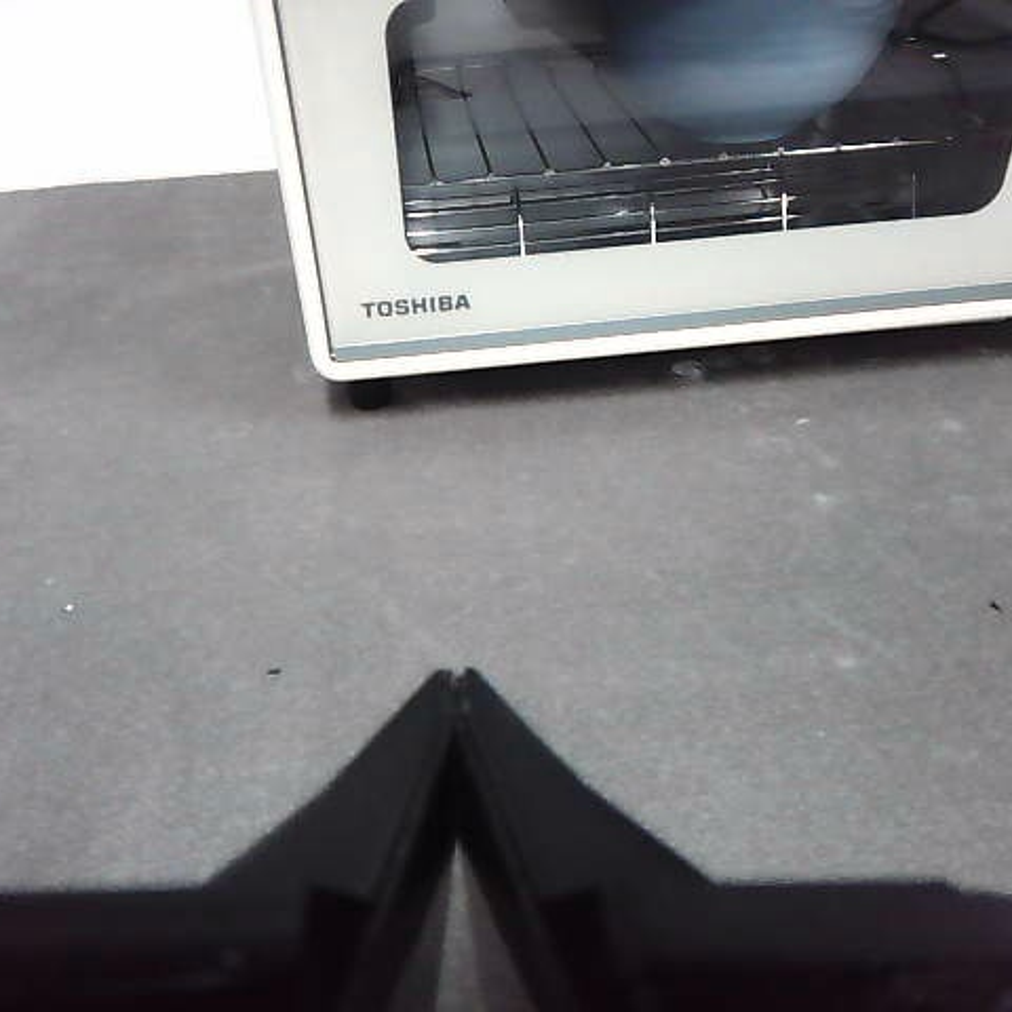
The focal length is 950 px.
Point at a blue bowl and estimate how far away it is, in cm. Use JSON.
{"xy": [736, 72], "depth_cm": 32.9}
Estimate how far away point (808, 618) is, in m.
0.292
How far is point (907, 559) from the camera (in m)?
0.310
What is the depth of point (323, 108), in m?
0.317
